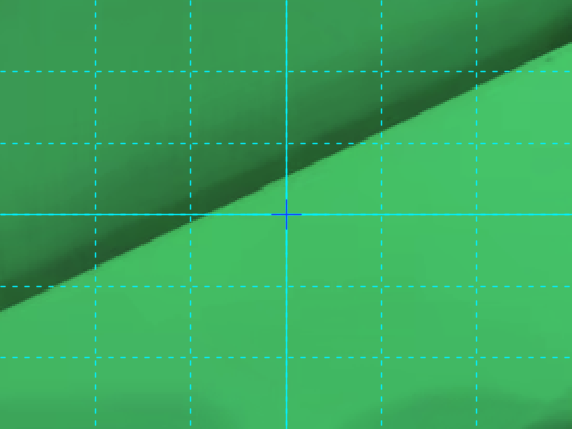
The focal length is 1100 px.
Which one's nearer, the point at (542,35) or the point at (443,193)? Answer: The point at (443,193)
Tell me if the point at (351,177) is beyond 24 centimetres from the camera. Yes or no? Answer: Yes
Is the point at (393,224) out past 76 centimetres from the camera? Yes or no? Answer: No
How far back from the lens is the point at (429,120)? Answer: 40.1 centimetres
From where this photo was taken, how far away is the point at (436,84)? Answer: 43.7 centimetres
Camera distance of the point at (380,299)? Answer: 35.4 centimetres
